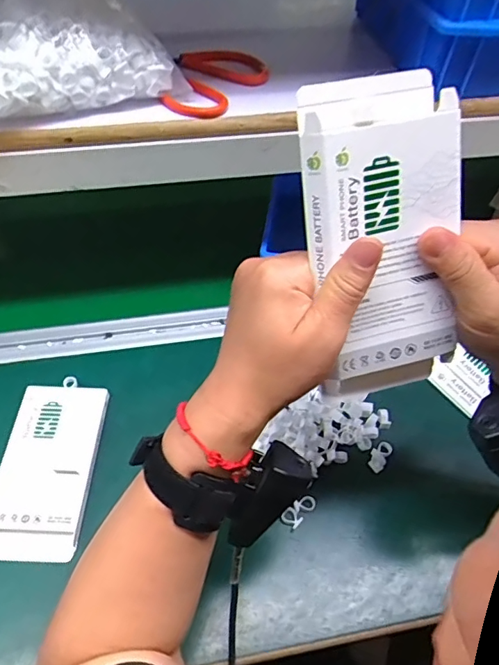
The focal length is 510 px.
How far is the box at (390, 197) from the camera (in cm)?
27.2
